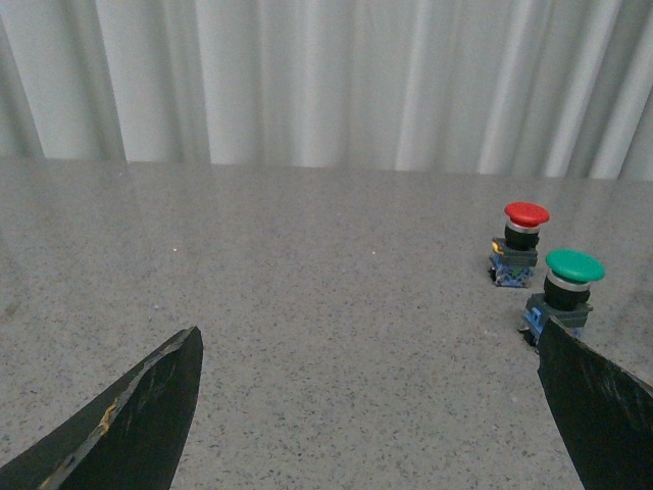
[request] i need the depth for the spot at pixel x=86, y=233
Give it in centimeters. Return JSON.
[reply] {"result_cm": 46.6}
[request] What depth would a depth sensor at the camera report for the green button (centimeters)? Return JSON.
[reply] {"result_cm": 28.6}
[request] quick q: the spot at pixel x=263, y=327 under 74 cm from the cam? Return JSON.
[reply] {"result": true}
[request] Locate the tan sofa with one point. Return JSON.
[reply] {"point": null}
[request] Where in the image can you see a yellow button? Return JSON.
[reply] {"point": null}
